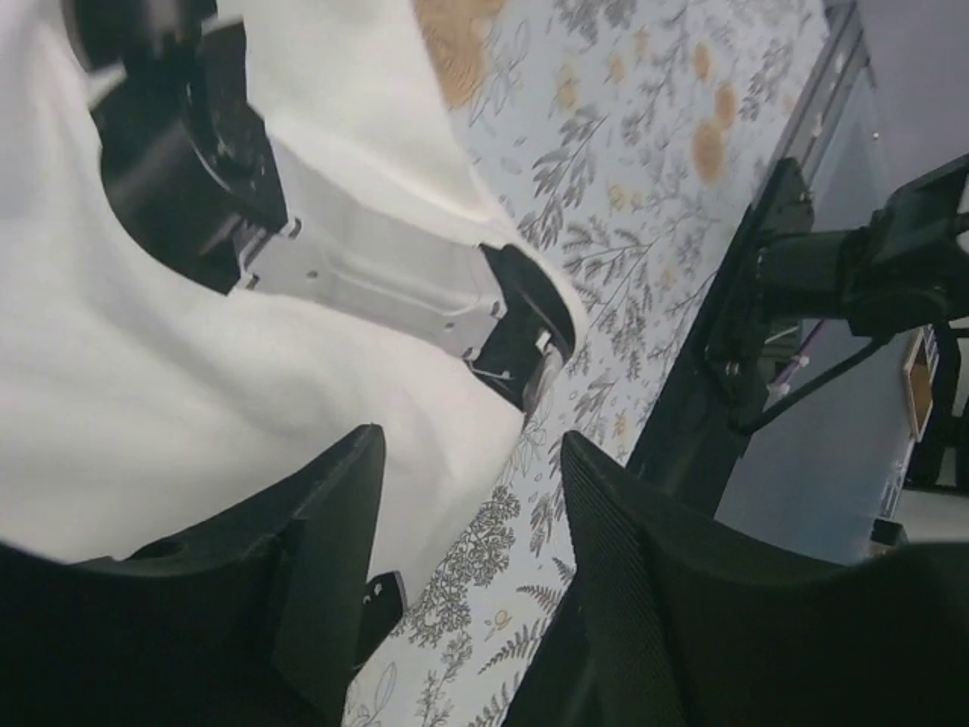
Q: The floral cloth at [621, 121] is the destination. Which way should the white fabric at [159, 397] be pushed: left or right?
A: right
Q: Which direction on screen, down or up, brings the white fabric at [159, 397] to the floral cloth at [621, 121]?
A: up
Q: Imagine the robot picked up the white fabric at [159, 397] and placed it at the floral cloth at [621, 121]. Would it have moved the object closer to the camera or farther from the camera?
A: farther
